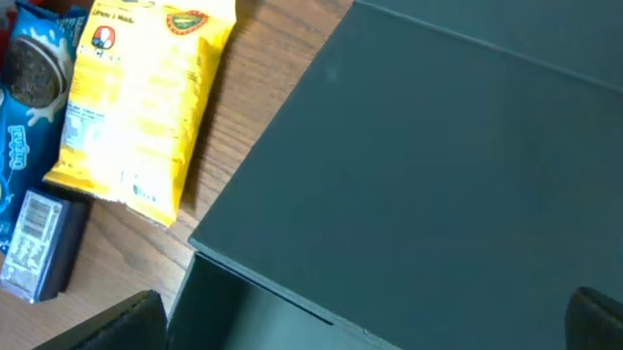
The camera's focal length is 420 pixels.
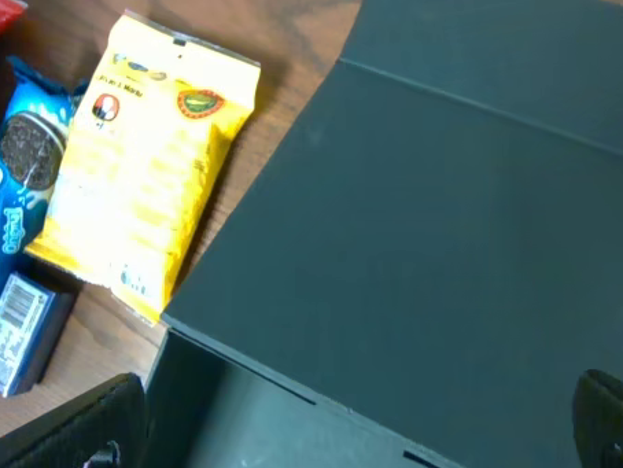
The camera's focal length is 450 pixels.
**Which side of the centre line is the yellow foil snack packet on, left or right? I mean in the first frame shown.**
left

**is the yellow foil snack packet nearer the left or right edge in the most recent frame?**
left

